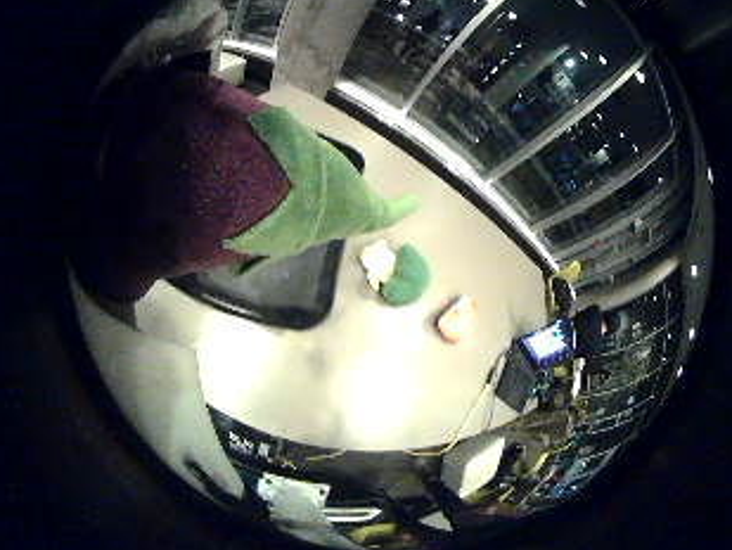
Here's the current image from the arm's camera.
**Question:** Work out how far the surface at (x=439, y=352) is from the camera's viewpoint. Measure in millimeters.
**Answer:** roughly 466 millimetres

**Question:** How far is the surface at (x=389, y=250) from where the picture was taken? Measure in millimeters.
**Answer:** roughly 468 millimetres

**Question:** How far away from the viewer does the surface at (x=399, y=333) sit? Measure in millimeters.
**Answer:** roughly 435 millimetres

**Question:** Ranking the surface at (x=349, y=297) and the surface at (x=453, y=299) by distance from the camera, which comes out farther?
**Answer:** the surface at (x=453, y=299)

